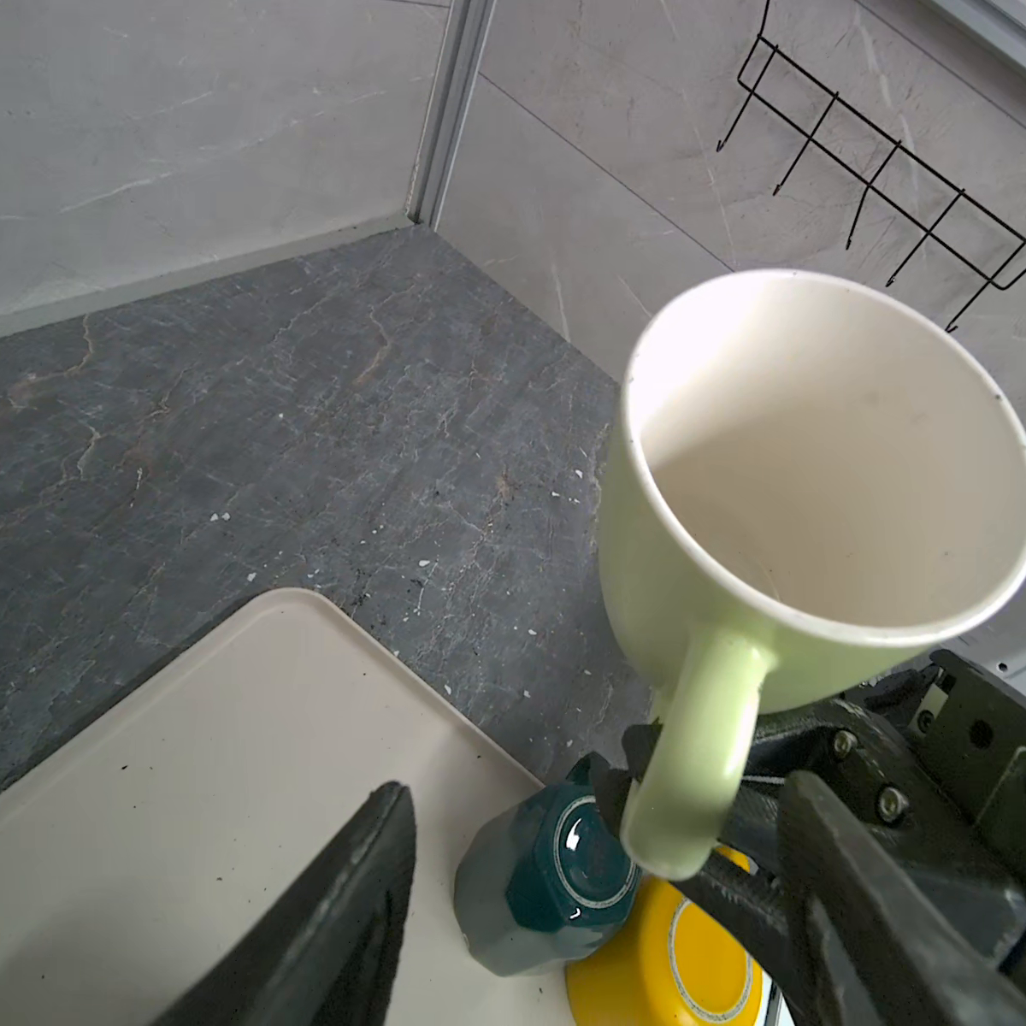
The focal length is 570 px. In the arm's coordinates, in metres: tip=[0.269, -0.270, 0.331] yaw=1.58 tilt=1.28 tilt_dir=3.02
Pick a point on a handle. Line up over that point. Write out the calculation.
Handle: pixel (681, 799)
Where the gripper would land: (356, 1017)
Error right in the image: about 0.010 m
Error up in the image: about 0.001 m
Image right, in the arm's axes = (cos(yaw), sin(yaw)) = (cos(1.58), sin(1.58)) = (-0.009, 1.000)
Image up, in the arm's axes = (-sin(yaw), cos(yaw)) = (-1.000, -0.009)
Move = error right * image right + error up * image up = 0.010 * (-0.009, 1.000) + 0.001 * (-1.000, -0.009) = (-0.001, 0.010) m
Goal = tip + move = (0.269, -0.270) + (-0.001, 0.010) = (0.268, -0.260) m
Distance to move = sqrt((-0.001)^2 + 0.010^2) = 0.010 m
Lined up before moving (within 0.02 m)? 0.010 < 0.02, so yes
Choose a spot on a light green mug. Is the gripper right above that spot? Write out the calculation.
Light green mug: pixel (796, 354)
Where the gripper would land: (356, 1017)
Error right in the image: about 0.036 m
Error up in the image: about 0.091 m
Image right, in the arm's axes = (cos(yaw), sin(yaw)) = (cos(1.58), sin(1.58)) = (-0.009, 1.000)
Image up, in the arm's axes = (-sin(yaw), cos(yaw)) = (-1.000, -0.009)
Move = error right * image right + error up * image up = 0.036 * (-0.009, 1.000) + 0.091 * (-1.000, -0.009) = (-0.091, 0.035) m
Goal = tip + move = (0.269, -0.270) + (-0.091, 0.035) = (0.178, -0.235) m
Distance to move = sqrt((-0.091)^2 + 0.035^2) = 0.097 m
Lined up (within 0.02 m)? 0.097 >= 0.02, so no
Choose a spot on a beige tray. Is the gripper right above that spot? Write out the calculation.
Beige tray: pixel (66, 913)
Where the gripper would land: (356, 1017)
Error right in the image: about -0.144 m
Error up in the image: about 0.032 m
Image right, in the arm's axes = (cos(yaw), sin(yaw)) = (cos(1.58), sin(1.58)) = (-0.009, 1.000)
Image up, in the arm's axes = (-sin(yaw), cos(yaw)) = (-1.000, -0.009)
Move = error right * image right + error up * image up = -0.144 * (-0.009, 1.000) + 0.032 * (-1.000, -0.009) = (-0.031, -0.144) m
Goal = tip + move = (0.269, -0.270) + (-0.031, -0.144) = (0.238, -0.414) m
Distance to move = sqrt((-0.031)^2 + (-0.144)^2) = 0.147 m
Lined up (within 0.02 m)? 0.147 >= 0.02, so no
